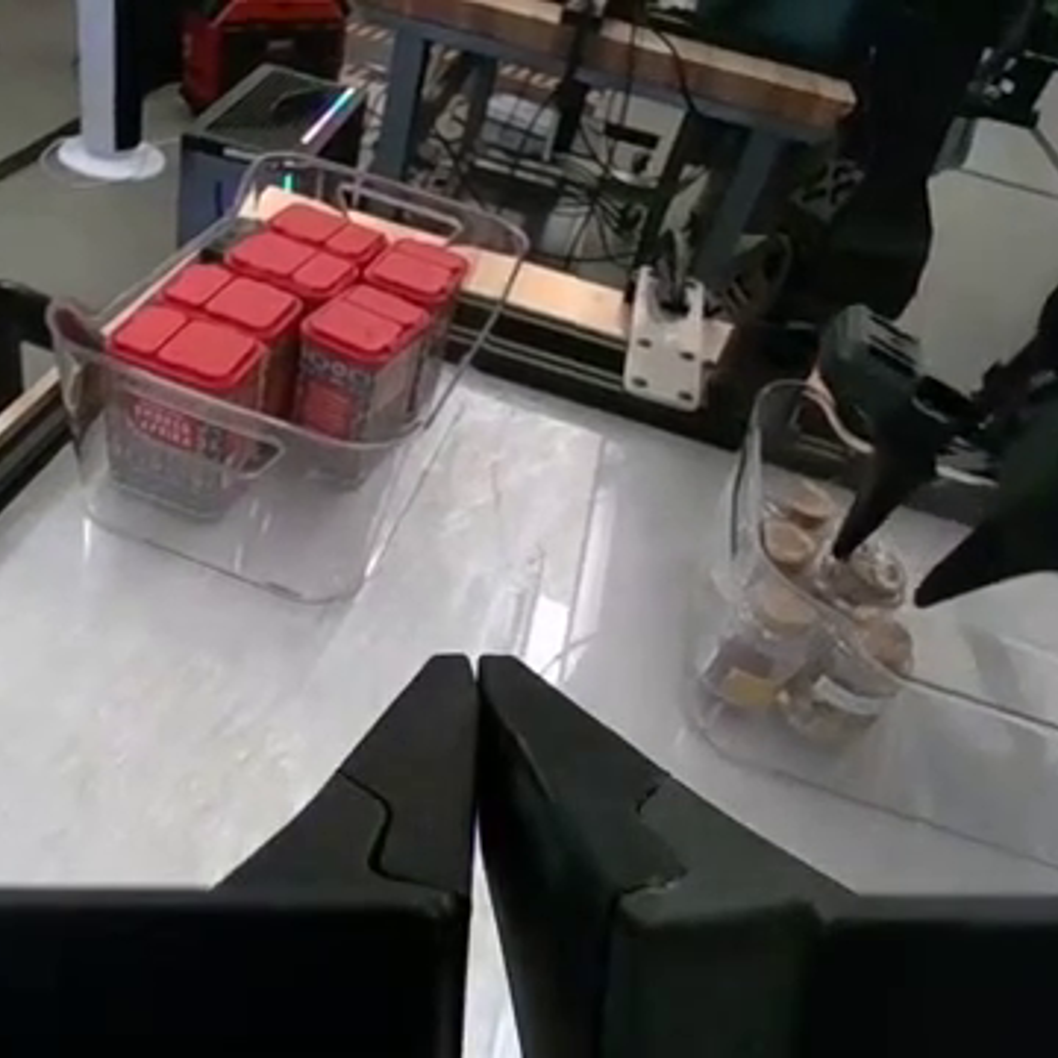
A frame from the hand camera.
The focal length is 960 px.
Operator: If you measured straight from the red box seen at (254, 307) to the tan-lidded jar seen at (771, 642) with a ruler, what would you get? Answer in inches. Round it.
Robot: 12 inches
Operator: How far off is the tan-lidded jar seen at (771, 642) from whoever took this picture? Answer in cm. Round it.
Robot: 43 centimeters
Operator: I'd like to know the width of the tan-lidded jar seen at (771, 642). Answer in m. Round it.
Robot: 0.03 meters
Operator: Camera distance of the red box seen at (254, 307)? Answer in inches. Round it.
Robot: 19 inches
